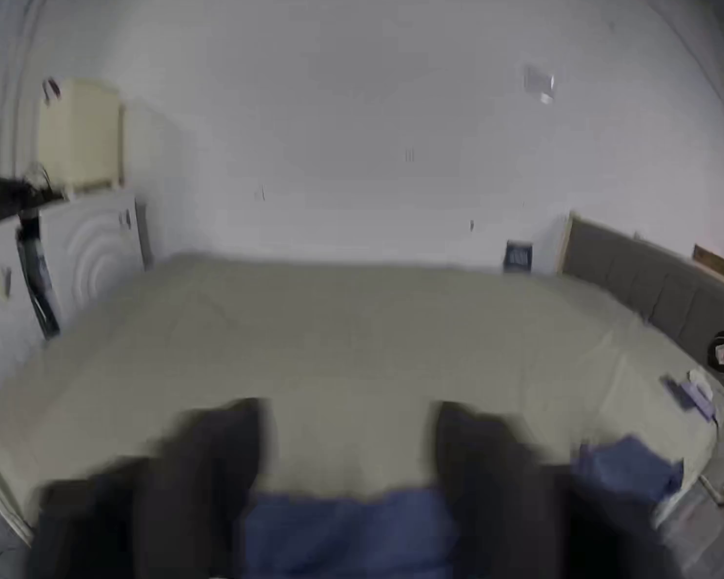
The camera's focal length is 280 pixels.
camera depth of the surface at (351,400): 45 cm
camera depth of the surface at (284,160): 106 cm
camera depth of the surface at (268,337): 59 cm
camera depth of the surface at (591,303): 87 cm
camera depth of the surface at (362,46): 88 cm
camera depth of the surface at (355,130): 103 cm
